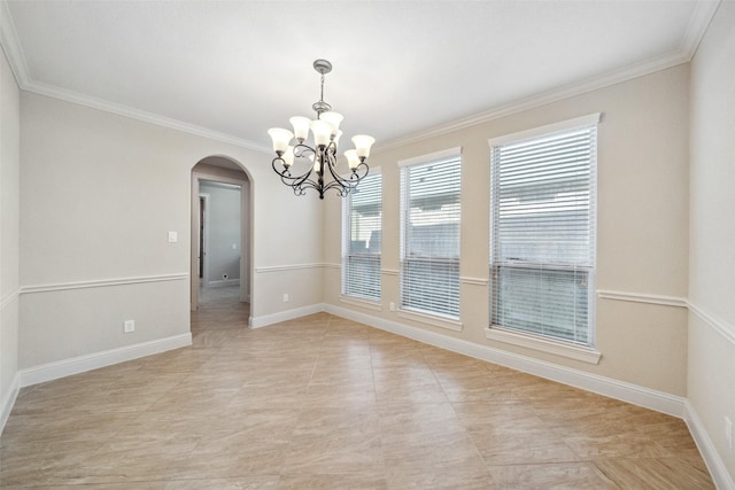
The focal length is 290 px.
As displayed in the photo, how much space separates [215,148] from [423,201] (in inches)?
110

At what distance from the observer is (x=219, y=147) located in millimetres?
3828

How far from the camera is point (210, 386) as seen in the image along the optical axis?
8.41ft

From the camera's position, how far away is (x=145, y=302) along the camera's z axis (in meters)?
3.24

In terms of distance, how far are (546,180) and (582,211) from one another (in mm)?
415

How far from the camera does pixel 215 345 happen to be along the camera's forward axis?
3523mm

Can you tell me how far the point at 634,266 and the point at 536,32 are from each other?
189cm

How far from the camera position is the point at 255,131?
12.0ft

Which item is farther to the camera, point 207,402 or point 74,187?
point 74,187

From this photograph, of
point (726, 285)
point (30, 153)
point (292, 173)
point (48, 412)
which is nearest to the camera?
point (726, 285)

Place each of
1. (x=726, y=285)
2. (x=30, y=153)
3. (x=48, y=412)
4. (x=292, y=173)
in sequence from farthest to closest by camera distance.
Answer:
(x=292, y=173), (x=30, y=153), (x=48, y=412), (x=726, y=285)

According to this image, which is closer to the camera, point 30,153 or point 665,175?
point 665,175

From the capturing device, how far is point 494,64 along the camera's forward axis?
2.24 m

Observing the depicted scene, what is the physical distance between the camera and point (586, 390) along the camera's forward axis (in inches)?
97.7

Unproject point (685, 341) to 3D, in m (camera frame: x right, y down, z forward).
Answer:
(2.28, 0.69, 2.09)

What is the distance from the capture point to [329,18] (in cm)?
178

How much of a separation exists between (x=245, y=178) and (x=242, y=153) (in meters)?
1.82

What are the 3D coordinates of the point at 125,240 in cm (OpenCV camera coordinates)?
(-257, -5, 309)

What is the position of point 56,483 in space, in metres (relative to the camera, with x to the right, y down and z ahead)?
(-1.63, 1.25, 1.52)

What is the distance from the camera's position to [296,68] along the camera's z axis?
7.47 feet

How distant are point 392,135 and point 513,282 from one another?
2.32 metres

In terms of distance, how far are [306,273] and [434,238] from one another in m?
2.33

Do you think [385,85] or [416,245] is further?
[416,245]
